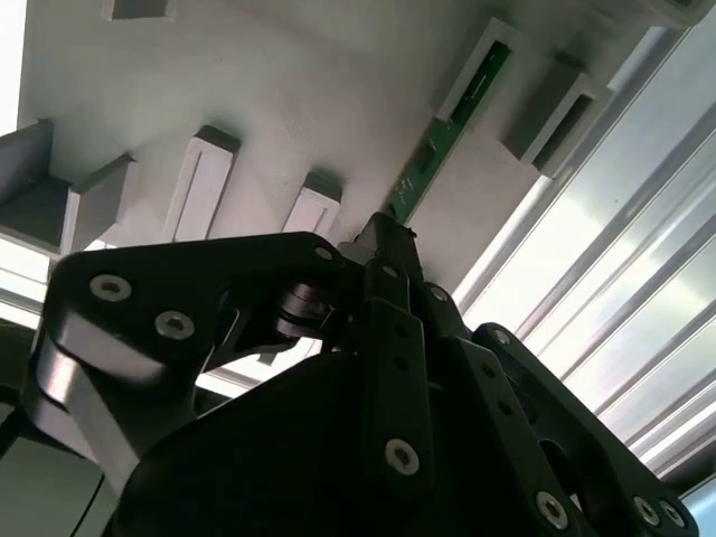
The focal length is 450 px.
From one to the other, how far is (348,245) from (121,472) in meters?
0.092

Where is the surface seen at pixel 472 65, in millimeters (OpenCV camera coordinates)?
(39, -67, 147)

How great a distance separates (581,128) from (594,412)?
0.653ft

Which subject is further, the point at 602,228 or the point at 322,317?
the point at 602,228

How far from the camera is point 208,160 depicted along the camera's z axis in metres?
0.178

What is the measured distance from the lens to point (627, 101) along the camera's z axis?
180 mm

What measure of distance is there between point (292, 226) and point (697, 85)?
17.5 cm

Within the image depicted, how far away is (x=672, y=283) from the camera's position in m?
0.225

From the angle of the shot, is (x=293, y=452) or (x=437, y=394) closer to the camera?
(x=293, y=452)

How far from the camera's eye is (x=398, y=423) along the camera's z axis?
7.1cm

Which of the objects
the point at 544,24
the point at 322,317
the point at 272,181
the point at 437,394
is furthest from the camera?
the point at 272,181

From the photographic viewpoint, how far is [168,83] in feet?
0.565

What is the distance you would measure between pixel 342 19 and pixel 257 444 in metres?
0.150

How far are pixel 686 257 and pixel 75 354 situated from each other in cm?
25.6

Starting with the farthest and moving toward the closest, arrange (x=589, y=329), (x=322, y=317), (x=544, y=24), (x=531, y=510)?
1. (x=589, y=329)
2. (x=544, y=24)
3. (x=322, y=317)
4. (x=531, y=510)

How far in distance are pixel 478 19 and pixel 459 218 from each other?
80mm

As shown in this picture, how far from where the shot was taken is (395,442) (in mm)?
67

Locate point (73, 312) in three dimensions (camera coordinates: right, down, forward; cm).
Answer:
(-4.4, 0.7, 6.8)

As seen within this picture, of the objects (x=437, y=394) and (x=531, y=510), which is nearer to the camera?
(x=531, y=510)

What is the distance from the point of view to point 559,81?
6.22 inches

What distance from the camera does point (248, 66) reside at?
0.169 m

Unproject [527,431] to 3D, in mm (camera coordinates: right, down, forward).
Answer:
(32, 31, 81)

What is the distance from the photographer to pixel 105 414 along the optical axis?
6.8 centimetres
